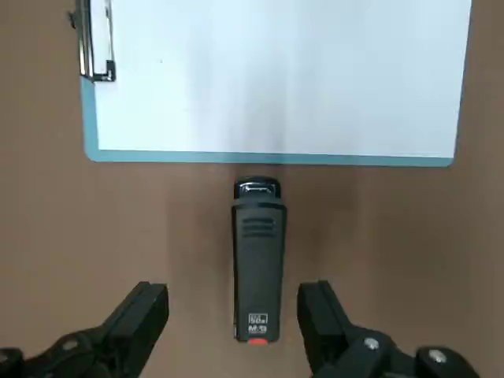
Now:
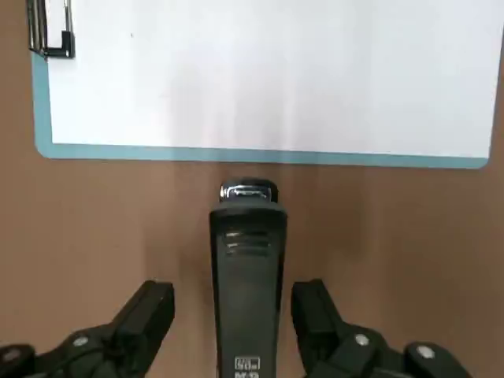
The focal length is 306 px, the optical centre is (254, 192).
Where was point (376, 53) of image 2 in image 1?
[361, 72]
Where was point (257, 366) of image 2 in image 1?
[265, 321]
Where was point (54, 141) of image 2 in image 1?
[100, 148]
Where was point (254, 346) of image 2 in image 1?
[264, 305]
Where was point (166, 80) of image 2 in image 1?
[190, 98]
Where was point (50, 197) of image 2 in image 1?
[97, 193]
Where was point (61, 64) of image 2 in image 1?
[105, 87]
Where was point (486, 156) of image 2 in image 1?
[452, 156]
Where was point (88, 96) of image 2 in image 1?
[127, 111]
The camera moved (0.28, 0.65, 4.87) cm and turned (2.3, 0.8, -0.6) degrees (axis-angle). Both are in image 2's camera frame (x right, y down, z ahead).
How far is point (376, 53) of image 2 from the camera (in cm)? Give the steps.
Same point in image 1: (361, 72)
Lens distortion: small
Without the rotation = (361, 72) rotated by (-2.3, -0.8, 0.6) degrees = (356, 88)
Parallax in y = 88 - 53 = 35 px
Pixels from centre = 88 - 192 = -104 px
Depth = (focal length * move down - pixels from centre * move ahead) / parallax = (306 * 0.65 - (-104) * 4.87) / 35 = (198.9 - (-506.48)) / 35 = 705.38 / 35 = 20.2 cm
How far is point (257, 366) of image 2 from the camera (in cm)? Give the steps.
Same point in image 1: (265, 321)
Lens distortion: small
Without the rotation = (265, 321) rotated by (-2.3, -0.8, 0.6) degrees = (259, 336)
Parallax in y = 336 - 366 = -30 px
Pixels from centre = 336 - 192 = 144 px
Depth = (focal length * move down - pixels from centre * move ahead) / parallax = (306 * 0.65 - 144 * 4.87) / (-30) = (198.9 - 701.28) / (-30) = -502.38 / (-30) = 16.7 cm
